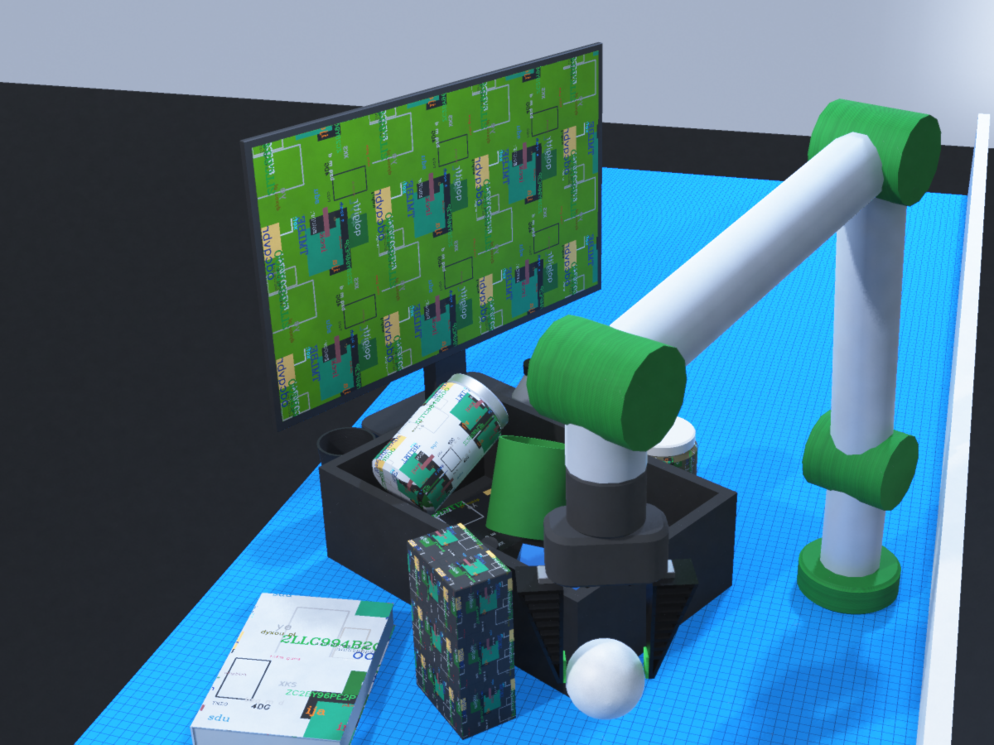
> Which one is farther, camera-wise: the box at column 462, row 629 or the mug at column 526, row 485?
The mug
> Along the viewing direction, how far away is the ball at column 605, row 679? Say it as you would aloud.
One hundred twelve centimetres
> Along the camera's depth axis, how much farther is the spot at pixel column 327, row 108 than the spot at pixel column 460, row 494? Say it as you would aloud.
Four hundred sixty-six centimetres
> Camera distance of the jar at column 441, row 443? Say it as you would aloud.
One hundred forty-eight centimetres
